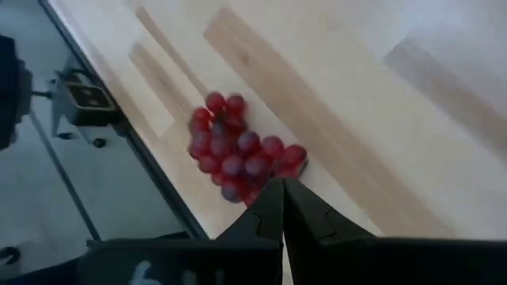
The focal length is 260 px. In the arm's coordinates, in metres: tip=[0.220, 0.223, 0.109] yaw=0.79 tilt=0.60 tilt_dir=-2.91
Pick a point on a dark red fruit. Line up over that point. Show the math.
Dark red fruit: pixel (215, 101)
Spot straight below the gripper: (343, 163)
Offset right in the image: about -0.107 m
Offset up in the image: about 0.052 m
Image right, in the arm's axes = (cos(yaw), sin(yaw)) = (cos(0.79), sin(0.79)) = (0.704, 0.710)
Image up, in the arm's axes = (-sin(yaw), cos(yaw)) = (-0.710, 0.704)
Move = offset right * image right + offset up * image up = -0.107 * (0.704, 0.710) + 0.052 * (-0.710, 0.704) = (-0.112, -0.039) m
Goal = tip + move = (0.220, 0.223) + (-0.112, -0.039) = (0.108, 0.184) m
Length of the move = sqrt((-0.112)^2 + (-0.039)^2) = 0.119 m
Lined up before the move (within 0.02 m)? 0.119 >= 0.02, so no
